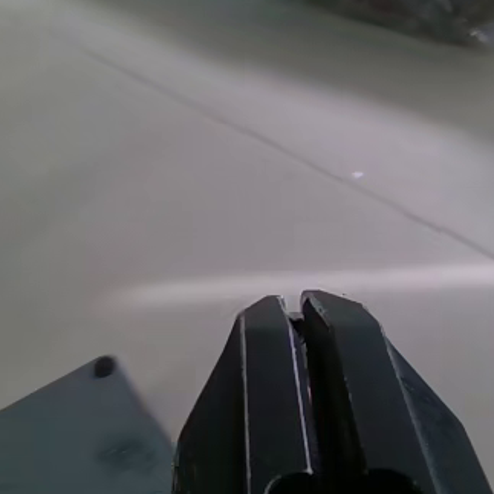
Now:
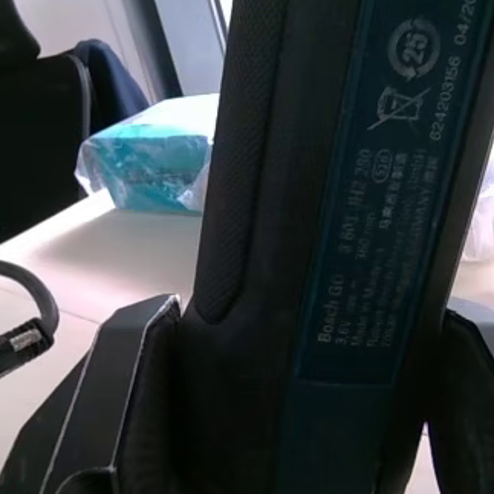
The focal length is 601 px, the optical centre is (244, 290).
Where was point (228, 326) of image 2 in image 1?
moved
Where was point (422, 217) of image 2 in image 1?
moved
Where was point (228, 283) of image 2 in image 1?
moved
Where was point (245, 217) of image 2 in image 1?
moved
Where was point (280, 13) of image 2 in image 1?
moved
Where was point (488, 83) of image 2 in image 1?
moved
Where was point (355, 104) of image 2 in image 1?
moved
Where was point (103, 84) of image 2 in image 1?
out of view
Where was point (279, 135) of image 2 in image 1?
moved
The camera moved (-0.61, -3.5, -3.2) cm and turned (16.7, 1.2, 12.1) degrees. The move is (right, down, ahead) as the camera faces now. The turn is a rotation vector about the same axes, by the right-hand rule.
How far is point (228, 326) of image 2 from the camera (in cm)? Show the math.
Same point in image 1: it moved, so can't triangulate
Estimated depth ≈ 7.4 cm
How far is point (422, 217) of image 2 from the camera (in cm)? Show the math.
Same point in image 1: it moved, so can't triangulate
Estimated depth ≈ 6.6 cm
